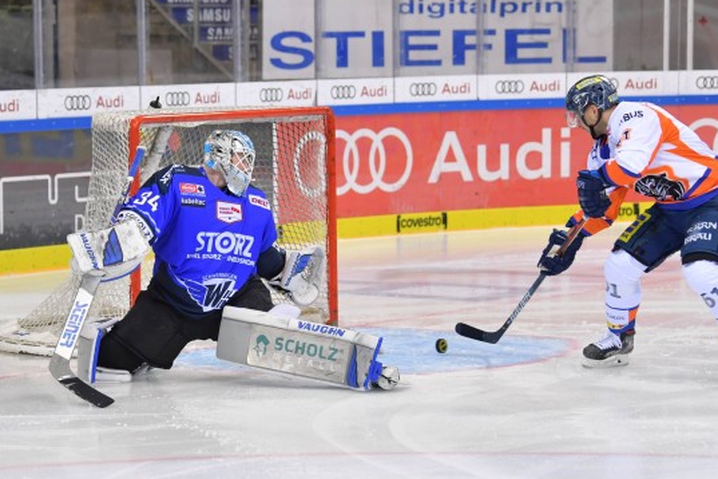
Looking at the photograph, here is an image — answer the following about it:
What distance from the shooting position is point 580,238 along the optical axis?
488 inches

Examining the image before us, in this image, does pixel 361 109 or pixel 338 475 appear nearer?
pixel 338 475

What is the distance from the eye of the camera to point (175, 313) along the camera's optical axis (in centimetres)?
1175

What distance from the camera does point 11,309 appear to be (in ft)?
50.3

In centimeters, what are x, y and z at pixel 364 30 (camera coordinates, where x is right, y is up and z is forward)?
(3, 136, 2078)

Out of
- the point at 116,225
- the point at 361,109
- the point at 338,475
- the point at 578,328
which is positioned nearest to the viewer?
the point at 338,475

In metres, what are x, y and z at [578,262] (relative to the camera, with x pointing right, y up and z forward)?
(1.24, -0.13, 18.06)

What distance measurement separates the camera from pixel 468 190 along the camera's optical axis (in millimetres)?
20931

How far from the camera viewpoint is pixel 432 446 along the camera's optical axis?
32.9 feet

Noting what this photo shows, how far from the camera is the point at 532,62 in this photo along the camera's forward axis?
2160cm

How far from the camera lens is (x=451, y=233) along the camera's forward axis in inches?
812

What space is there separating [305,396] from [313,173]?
125 inches

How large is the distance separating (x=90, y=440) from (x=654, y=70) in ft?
39.8

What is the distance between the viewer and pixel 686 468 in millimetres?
9482

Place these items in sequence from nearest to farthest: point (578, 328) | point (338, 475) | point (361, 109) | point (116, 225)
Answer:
1. point (338, 475)
2. point (116, 225)
3. point (578, 328)
4. point (361, 109)

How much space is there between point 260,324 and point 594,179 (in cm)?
133

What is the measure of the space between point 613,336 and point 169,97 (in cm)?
686

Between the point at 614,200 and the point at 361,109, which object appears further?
the point at 361,109

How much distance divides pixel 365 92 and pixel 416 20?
3.66ft

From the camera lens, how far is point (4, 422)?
10.8m

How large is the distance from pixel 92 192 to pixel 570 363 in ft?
7.17

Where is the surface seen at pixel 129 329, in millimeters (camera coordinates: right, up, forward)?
(-841, -330, 11726)
